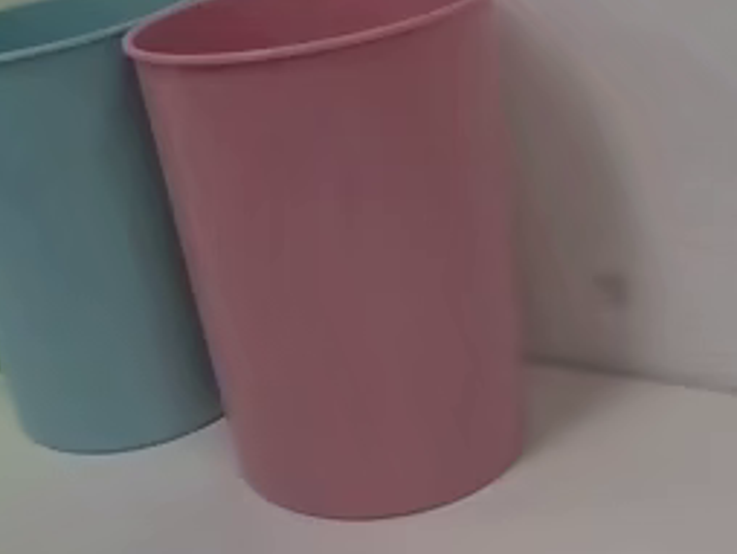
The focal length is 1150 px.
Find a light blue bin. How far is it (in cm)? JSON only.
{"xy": [47, 166], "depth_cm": 54.9}
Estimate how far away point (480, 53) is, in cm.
46.4
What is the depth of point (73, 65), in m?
0.529
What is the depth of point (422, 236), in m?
0.472
